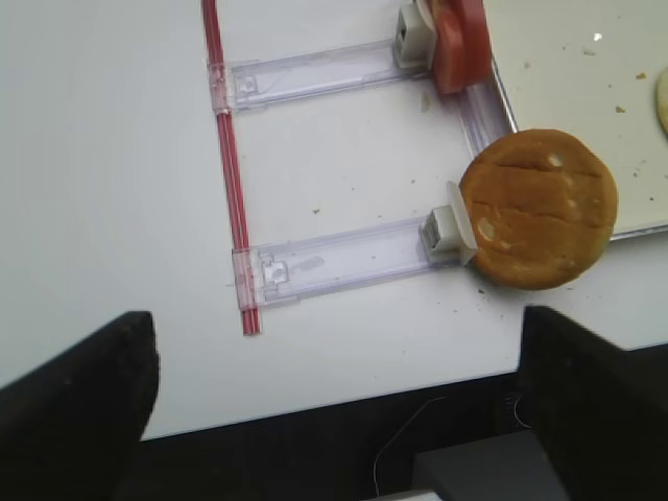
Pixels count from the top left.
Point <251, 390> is 0.0 cm above the tabletop.
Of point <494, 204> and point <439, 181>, point <439, 181> is lower.
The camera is 31.6 cm above the tabletop.
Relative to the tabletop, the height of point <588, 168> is 6.6 cm.
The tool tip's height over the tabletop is 19.2 cm.
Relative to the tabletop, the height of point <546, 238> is 4.9 cm.
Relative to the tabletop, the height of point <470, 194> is 2.9 cm.
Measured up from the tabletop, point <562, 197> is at 5.9 cm.
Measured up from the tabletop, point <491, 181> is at 3.8 cm.
